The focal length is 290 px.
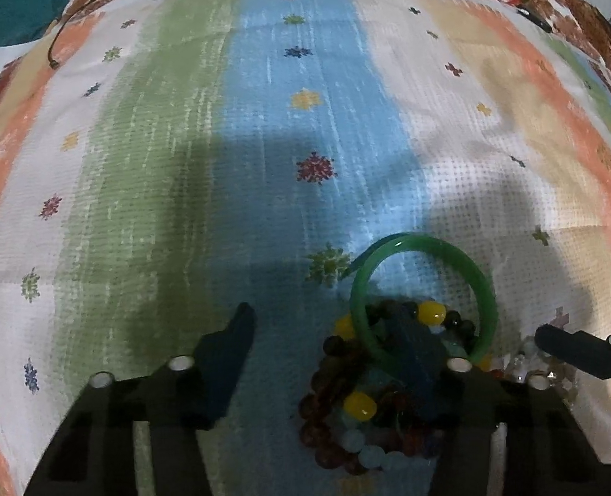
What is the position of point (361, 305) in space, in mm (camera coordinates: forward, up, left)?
(119, -24, -24)

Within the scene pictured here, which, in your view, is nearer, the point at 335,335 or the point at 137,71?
the point at 335,335

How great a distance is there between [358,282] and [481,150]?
130 millimetres

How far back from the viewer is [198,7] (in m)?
0.222

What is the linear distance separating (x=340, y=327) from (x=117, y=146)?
182 millimetres

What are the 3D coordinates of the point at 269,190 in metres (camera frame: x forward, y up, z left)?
(0.150, 0.030, 0.019)

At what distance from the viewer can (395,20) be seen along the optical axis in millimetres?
220

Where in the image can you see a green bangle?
[423,289]

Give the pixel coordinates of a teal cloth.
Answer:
(8, 8)

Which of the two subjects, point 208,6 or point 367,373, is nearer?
point 367,373

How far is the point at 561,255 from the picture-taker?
136mm

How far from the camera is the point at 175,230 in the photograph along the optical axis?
141 millimetres

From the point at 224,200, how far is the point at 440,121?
150 mm

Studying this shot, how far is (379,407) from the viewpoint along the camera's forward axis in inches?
4.19

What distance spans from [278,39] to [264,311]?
215 mm

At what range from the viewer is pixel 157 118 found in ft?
0.546

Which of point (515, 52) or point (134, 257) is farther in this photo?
point (515, 52)

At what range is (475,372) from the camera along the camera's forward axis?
2.73 inches

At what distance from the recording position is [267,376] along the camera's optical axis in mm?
119
